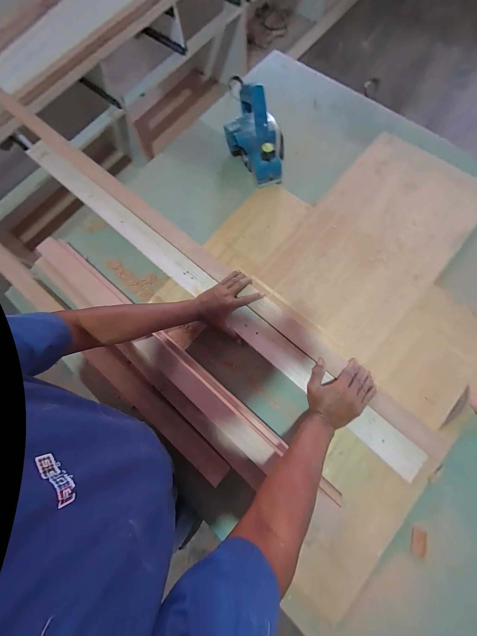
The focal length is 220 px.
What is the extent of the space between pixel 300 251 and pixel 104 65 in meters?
1.73

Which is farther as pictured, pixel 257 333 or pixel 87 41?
pixel 87 41

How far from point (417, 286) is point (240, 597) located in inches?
27.06

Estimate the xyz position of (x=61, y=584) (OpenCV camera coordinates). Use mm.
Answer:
(-124, 186, 151)

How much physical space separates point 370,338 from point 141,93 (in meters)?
1.96

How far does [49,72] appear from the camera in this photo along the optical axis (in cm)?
111.7

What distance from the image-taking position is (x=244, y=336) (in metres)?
0.55

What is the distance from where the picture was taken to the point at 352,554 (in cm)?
44.3

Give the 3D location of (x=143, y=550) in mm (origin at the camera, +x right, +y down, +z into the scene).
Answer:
(-93, 226, 211)

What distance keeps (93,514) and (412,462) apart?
1.873 feet

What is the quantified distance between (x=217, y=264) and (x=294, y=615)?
2.587 feet

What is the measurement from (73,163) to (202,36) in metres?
1.41

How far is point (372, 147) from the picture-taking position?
0.68 m

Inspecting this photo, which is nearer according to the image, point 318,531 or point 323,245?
point 318,531

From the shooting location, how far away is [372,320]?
0.55m

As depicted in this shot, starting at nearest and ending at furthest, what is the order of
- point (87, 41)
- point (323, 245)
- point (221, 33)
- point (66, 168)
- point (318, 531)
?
1. point (318, 531)
2. point (323, 245)
3. point (66, 168)
4. point (87, 41)
5. point (221, 33)

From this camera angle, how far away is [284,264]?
1.965 ft

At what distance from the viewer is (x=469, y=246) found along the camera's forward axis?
58.3cm

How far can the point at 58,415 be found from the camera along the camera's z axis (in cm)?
26.8

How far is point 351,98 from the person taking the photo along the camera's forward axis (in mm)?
714

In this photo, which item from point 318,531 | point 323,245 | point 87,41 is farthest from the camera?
point 87,41

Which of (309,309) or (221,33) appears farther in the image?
(221,33)

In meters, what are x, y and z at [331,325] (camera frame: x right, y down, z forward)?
(0.239, 0.020, 0.557)
